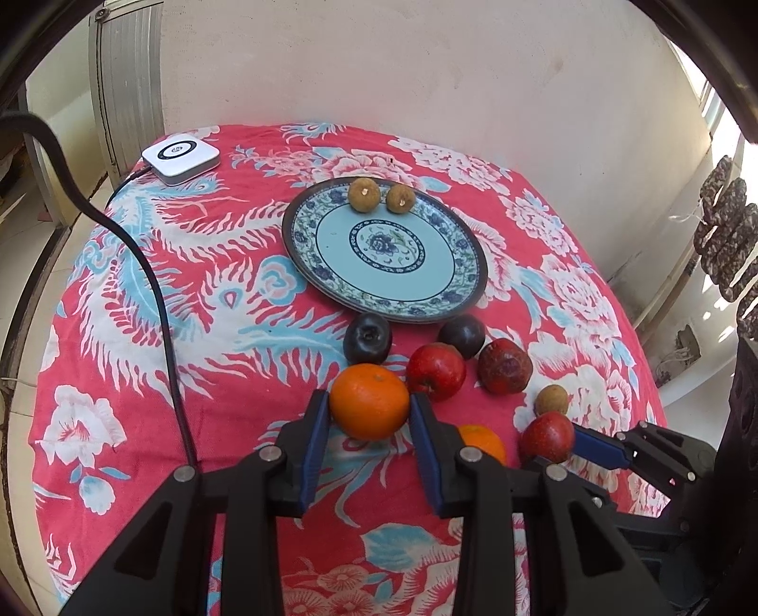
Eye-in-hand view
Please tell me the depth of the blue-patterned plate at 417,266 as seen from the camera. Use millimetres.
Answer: 199 mm
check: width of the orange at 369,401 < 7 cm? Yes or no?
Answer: yes
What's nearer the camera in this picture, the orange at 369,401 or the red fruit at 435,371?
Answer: the orange
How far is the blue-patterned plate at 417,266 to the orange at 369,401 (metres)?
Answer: 0.119 m
